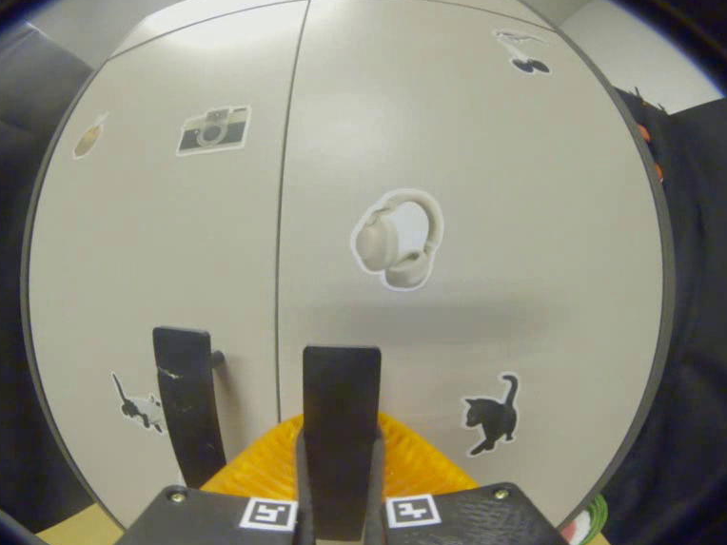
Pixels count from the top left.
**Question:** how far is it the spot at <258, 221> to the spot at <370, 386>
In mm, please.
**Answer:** 106

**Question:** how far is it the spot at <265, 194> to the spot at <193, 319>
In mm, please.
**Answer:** 87

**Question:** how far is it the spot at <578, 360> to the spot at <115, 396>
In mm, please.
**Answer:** 308

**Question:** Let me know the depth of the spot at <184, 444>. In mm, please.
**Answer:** 107

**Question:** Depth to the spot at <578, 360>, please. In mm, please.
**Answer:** 139

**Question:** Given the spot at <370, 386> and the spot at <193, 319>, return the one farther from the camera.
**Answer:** spot at <193, 319>

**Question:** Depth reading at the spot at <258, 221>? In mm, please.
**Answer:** 149

